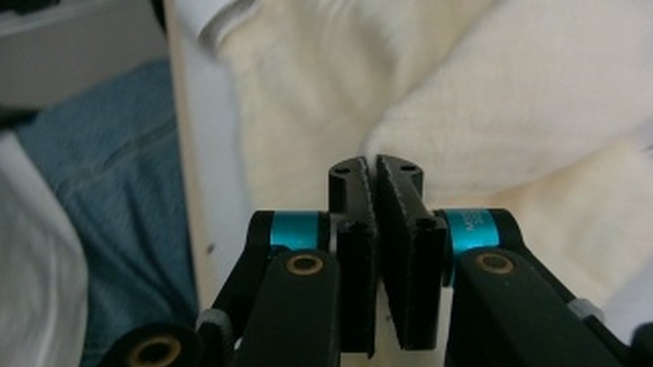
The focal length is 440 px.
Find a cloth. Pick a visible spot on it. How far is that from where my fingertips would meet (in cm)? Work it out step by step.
Where the fingertips would meet: pixel (360, 203), depth ≈ 11.2 cm
Cloth: pixel (463, 69), depth ≈ 13.4 cm
Ahead = object depth - fingertip depth = 13.4 - 11.2 = 2.2 cm
Right of the fingertips ≈ 3.4 cm
Down from the fingertips ≈ -4.0 cm
Total distance = √(ahead² + right² + down²) = √(2.2² + 3.4² + (-4.0)²) = 5.7 cm
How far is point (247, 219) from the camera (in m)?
0.16
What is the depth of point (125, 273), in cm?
26.5
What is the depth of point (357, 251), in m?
0.08
